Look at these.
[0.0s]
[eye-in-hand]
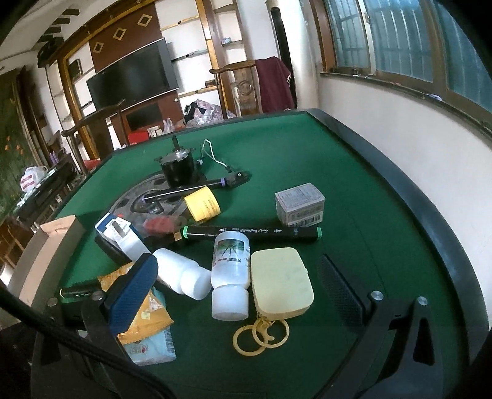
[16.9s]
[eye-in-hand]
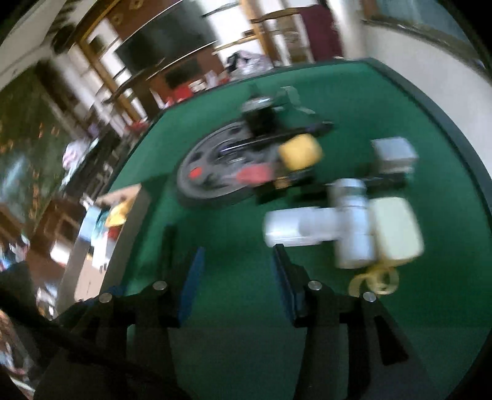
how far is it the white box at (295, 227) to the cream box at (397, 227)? 94 mm
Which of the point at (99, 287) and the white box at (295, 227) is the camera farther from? the point at (99, 287)
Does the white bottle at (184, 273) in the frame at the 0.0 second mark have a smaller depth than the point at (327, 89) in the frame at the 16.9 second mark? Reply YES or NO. YES
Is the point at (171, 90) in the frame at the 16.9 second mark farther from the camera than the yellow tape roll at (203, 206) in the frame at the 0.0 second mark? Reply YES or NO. YES
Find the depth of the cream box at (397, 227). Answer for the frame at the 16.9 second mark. 117 mm
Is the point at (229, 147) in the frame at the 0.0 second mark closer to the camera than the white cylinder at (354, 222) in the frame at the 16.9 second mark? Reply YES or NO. NO
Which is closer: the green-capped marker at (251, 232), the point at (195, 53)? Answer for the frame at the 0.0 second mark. the green-capped marker at (251, 232)
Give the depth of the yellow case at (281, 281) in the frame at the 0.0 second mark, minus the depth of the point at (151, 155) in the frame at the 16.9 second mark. -324 mm
